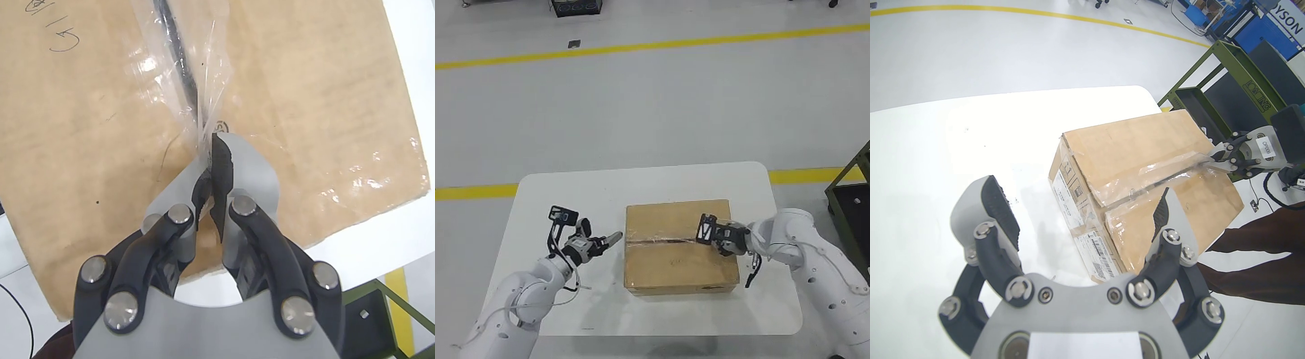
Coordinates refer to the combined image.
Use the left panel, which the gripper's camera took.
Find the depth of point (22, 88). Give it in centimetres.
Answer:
Estimated at 11.7 centimetres.
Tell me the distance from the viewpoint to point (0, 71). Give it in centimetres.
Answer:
It's about 11.3 centimetres away.
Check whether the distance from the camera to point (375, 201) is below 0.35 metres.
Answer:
yes
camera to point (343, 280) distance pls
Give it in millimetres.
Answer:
Close to 346 millimetres.
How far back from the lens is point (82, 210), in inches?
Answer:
About 5.2 inches from the camera.
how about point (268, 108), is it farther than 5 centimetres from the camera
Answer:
yes
